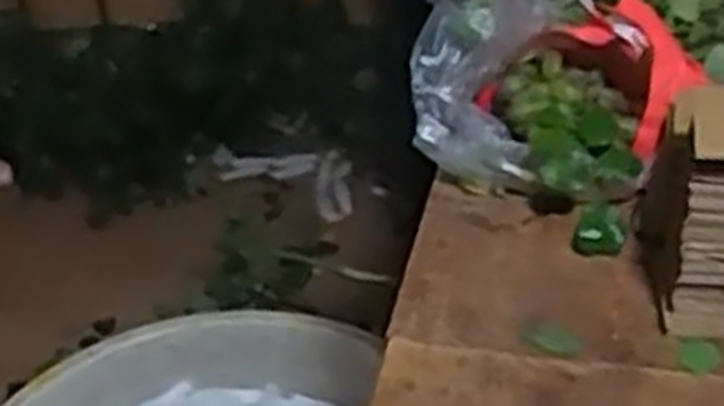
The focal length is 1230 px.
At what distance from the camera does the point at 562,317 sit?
2.691 ft

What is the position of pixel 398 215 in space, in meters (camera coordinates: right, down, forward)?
(0.064, 0.021, 2.139)

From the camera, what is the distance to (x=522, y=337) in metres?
0.797

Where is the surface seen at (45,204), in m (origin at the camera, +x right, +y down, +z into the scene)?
(-0.624, 0.004, 2.496)

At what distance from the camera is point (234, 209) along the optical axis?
7.830ft

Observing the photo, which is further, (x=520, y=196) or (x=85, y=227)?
(x=85, y=227)

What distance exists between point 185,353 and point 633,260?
0.800 meters

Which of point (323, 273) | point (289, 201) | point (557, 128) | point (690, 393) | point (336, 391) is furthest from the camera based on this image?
point (289, 201)

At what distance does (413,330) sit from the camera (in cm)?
82.8

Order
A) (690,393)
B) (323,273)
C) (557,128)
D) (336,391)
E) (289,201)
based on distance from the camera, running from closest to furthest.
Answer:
(690,393), (557,128), (336,391), (323,273), (289,201)

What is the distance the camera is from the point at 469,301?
2.781 ft

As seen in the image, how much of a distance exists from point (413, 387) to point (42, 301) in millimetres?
1552

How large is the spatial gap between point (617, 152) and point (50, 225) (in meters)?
1.733

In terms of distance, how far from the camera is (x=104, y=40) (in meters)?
2.401

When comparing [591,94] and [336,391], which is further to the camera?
[336,391]

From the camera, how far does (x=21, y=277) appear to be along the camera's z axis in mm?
2277

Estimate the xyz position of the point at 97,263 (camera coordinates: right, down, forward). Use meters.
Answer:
(-0.487, 0.113, 2.320)

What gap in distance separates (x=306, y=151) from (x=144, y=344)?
0.959 meters

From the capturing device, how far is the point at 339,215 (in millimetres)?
2283

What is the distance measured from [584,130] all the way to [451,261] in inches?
5.88

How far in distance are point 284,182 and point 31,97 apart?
52.7 centimetres

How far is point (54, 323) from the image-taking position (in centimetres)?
213.8

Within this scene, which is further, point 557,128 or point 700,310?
point 557,128
